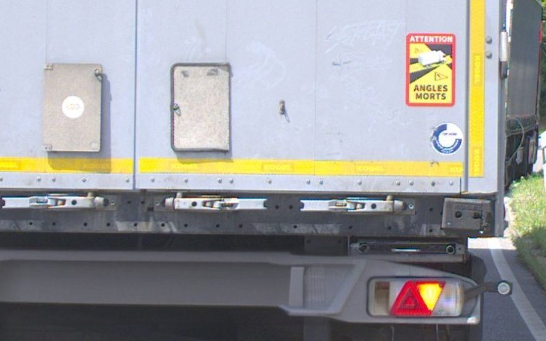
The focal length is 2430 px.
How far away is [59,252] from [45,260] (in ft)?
1.05

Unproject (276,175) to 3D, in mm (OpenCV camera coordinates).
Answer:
(10, 17, 8329)

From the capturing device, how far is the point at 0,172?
27.5 feet

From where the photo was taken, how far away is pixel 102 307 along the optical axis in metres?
8.53

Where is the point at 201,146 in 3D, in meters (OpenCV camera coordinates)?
(-0.25, -0.08, 8.61)

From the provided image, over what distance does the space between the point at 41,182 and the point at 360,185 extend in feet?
3.60

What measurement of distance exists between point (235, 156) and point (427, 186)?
0.74 metres

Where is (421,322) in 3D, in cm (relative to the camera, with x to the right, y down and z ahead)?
(52, 52, 844)

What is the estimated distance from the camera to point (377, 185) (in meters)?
8.31

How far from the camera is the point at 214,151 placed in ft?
28.2

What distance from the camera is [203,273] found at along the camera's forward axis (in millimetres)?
12648

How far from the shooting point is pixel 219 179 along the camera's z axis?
8.32 m

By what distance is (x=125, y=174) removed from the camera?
27.4ft

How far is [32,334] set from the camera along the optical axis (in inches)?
363

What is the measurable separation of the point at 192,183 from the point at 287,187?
328mm

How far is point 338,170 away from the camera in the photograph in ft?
27.3
